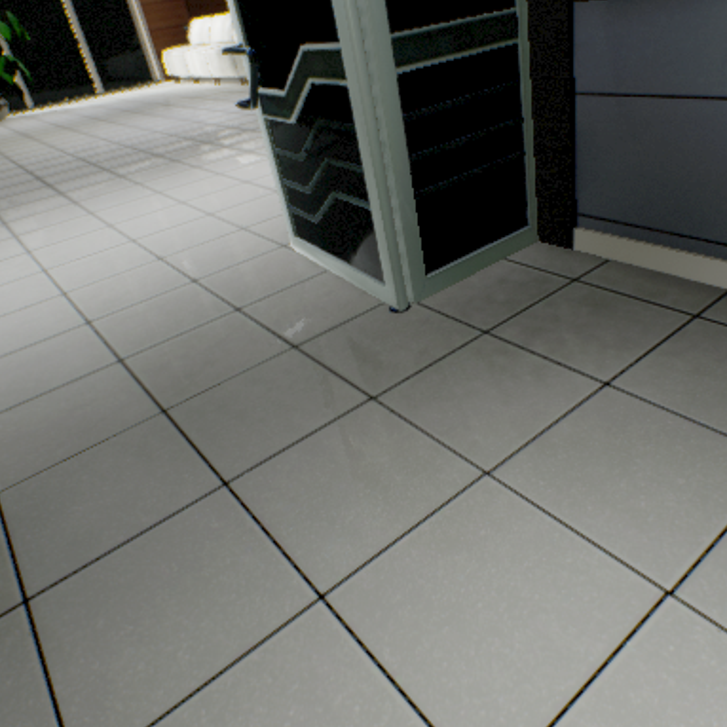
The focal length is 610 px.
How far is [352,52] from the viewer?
1869 mm

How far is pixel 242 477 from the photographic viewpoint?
1.73 meters

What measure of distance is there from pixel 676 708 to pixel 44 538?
151 cm

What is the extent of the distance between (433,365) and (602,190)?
105 centimetres

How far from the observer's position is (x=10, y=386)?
2.46m

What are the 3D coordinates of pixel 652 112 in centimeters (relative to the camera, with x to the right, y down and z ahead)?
(102, -89, 200)

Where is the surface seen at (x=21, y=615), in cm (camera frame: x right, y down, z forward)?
(-76, 56, 148)

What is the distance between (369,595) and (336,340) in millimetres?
1118

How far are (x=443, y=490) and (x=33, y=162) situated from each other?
7.09 m

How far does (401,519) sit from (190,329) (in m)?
1.46

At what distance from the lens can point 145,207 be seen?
442cm

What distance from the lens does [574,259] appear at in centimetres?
248

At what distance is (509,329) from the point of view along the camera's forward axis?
2.11 meters

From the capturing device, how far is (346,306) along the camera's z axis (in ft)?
8.20

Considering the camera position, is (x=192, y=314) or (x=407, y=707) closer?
(x=407, y=707)

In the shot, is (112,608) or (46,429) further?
(46,429)

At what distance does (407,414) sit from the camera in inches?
71.5

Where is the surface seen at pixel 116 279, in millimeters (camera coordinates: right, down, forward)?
(-1255, -445, 3254)

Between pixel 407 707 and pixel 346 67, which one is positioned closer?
pixel 407 707

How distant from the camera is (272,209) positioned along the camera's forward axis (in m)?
3.85

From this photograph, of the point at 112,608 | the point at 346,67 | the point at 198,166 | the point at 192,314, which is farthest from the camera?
the point at 198,166

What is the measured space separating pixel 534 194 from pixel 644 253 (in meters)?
0.56

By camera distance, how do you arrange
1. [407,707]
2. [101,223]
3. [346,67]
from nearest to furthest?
[407,707], [346,67], [101,223]
